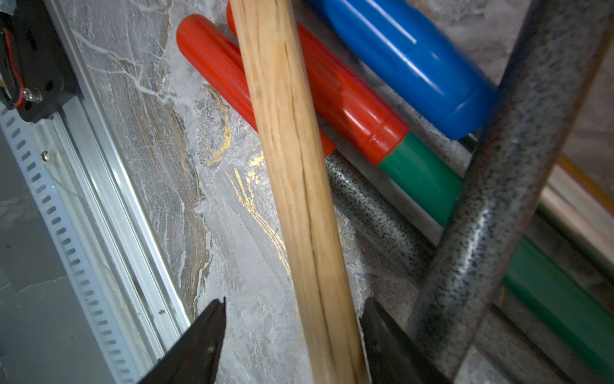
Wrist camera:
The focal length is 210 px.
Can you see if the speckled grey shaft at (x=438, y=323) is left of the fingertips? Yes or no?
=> no
